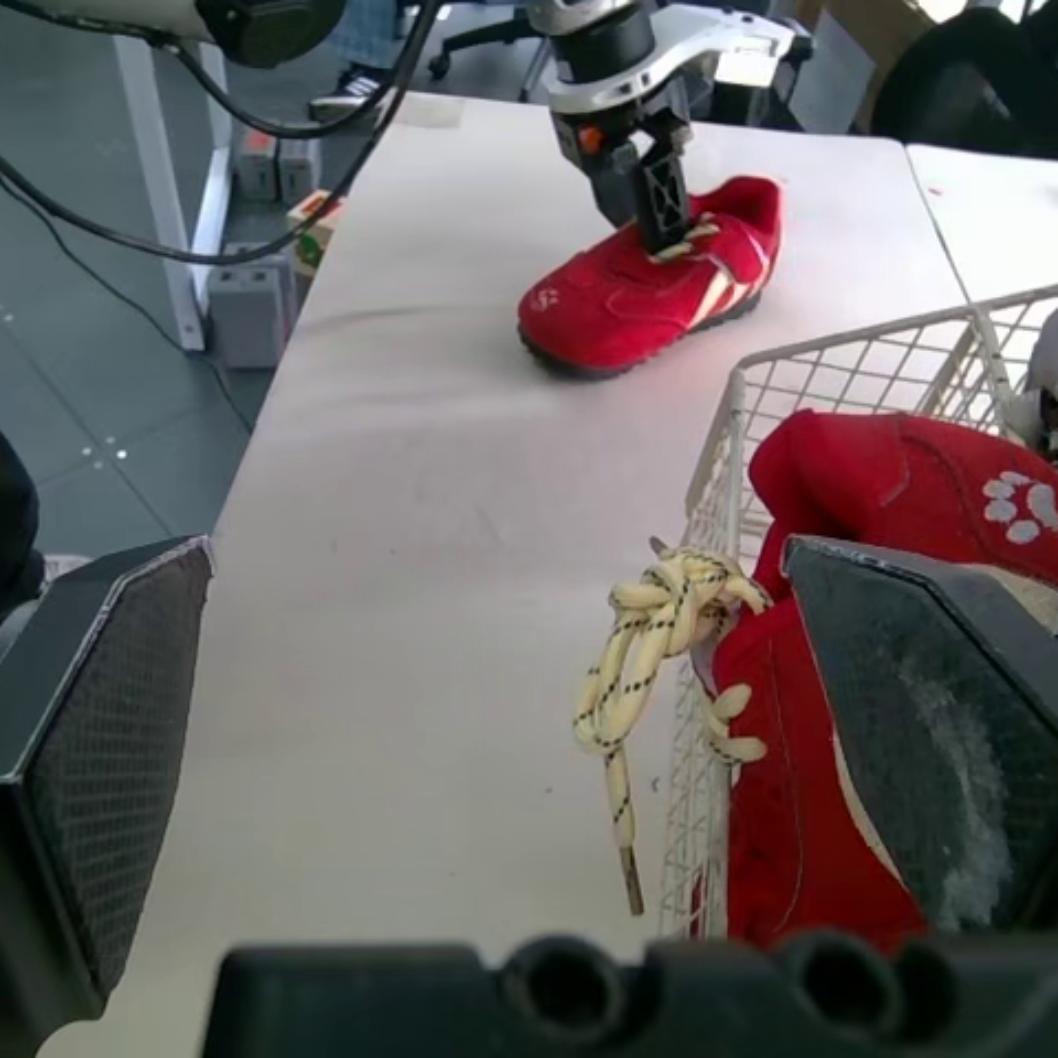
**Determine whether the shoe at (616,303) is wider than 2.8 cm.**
yes

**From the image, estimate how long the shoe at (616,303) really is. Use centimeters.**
I'd say 15 cm.

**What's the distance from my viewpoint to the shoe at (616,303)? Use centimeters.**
Looks like 43 cm.

